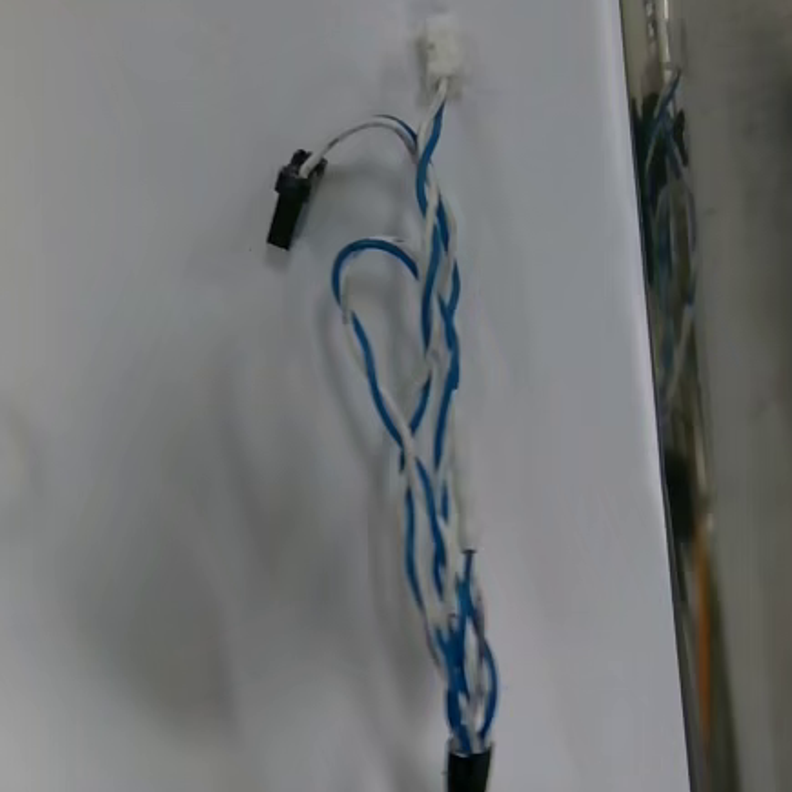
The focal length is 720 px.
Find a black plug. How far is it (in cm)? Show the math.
Position in the image: (288, 204)
Opposite edges: (268, 245), (310, 154)
Size in pixels = sqrt((310 - 268)^2 + (245 - 154)^2) = 100 px
Real size ≈ 1.3 cm
Depth = focal length * real size / size in pixels = 720 * 1.3 / 100 = 9.4 cm
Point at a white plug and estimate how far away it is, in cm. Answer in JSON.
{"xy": [443, 50], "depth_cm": 9.5}
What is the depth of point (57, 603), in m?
0.11
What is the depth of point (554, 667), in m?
0.12
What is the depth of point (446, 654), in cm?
12.0
